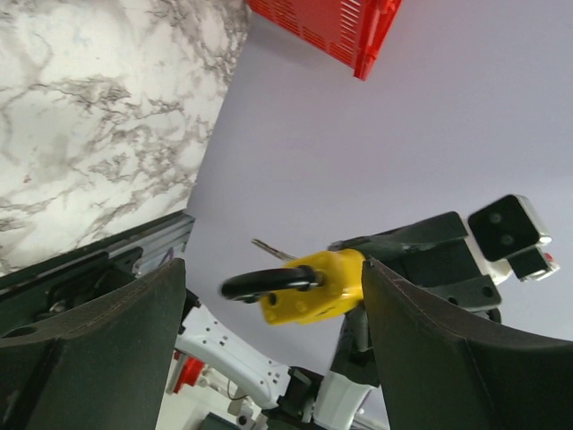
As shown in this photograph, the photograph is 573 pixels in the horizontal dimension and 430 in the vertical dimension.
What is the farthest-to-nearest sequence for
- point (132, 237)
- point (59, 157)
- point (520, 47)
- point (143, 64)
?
point (520, 47) → point (132, 237) → point (143, 64) → point (59, 157)

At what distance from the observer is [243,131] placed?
2.455 ft

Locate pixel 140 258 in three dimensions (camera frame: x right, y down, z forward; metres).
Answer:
(-0.268, 0.070, 0.629)

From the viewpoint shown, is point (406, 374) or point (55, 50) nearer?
point (406, 374)

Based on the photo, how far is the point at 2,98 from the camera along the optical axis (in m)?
0.28

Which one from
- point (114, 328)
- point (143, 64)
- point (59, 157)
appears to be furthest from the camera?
point (143, 64)

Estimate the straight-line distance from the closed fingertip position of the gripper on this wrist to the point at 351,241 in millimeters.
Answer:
57

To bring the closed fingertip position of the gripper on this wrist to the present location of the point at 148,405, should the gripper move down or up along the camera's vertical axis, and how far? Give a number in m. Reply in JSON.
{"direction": "down", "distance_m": 0.038}

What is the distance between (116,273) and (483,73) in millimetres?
730

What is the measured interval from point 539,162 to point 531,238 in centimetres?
53.0

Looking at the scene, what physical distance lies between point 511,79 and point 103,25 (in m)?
0.67

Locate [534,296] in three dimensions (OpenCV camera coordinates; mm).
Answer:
(497, 155, 700)

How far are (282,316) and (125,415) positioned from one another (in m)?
0.08

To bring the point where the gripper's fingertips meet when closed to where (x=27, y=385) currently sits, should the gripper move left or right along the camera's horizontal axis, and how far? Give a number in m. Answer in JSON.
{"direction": "left", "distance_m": 0.037}

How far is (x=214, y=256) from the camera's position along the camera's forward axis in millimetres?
821

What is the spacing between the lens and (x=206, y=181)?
78.5cm

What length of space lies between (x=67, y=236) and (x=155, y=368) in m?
0.39

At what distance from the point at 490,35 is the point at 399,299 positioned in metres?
0.73

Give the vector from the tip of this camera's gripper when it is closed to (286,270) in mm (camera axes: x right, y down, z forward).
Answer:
(6, 1, -16)

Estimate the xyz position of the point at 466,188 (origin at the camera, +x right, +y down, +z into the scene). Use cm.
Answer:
(35.3, -6.1, 69.1)

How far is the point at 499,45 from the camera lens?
0.64m

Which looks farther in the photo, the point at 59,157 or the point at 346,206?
the point at 346,206

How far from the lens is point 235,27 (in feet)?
1.98

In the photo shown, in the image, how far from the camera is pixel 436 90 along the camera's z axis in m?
0.67

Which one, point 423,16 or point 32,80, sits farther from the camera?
point 423,16

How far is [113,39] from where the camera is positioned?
35.7 cm

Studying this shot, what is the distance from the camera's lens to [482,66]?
2.122 ft
